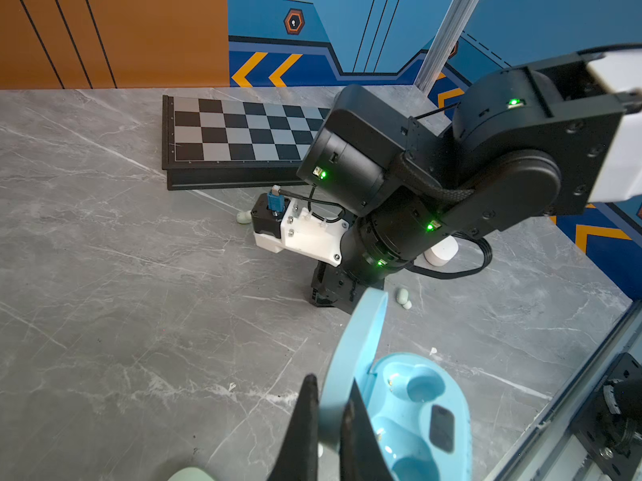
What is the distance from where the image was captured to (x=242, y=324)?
0.315 meters

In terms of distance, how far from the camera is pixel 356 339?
91 mm

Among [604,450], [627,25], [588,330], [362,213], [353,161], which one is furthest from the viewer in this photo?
[627,25]

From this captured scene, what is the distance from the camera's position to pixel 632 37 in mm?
470

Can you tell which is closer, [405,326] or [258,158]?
[405,326]

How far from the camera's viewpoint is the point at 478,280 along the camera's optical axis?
0.438 metres

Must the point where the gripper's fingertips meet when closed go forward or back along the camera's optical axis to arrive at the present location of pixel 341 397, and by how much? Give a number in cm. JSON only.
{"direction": "back", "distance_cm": 1.7}

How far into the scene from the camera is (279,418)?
0.275 m

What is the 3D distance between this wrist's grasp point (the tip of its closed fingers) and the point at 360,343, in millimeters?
21

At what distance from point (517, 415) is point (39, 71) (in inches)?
32.84

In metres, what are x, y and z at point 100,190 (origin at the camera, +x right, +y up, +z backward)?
(-0.289, 0.062, -0.363)

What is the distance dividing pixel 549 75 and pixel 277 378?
32.3 cm

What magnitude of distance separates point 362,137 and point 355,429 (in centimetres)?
14.4

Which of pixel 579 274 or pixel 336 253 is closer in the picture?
pixel 336 253

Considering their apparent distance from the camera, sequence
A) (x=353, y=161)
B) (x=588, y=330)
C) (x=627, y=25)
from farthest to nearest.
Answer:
(x=627, y=25) → (x=588, y=330) → (x=353, y=161)

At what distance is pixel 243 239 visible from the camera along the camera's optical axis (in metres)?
0.374

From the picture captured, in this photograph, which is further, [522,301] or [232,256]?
[522,301]

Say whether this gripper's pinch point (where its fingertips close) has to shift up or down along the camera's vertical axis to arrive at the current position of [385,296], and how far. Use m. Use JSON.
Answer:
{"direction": "up", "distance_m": 0.027}

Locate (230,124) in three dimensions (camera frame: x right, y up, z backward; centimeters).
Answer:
(-14.6, 17.4, -43.6)

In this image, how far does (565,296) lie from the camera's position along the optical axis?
0.467 metres

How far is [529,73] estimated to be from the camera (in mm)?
152

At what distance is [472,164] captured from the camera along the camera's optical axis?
5.79 inches

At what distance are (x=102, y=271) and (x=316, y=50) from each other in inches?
23.21

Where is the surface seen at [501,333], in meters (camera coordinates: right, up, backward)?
(0.269, -0.129, -0.394)

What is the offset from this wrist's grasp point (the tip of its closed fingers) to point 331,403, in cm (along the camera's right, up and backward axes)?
(0.1, 0.5, 1.6)

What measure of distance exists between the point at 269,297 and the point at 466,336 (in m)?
0.278

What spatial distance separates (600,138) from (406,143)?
91 millimetres
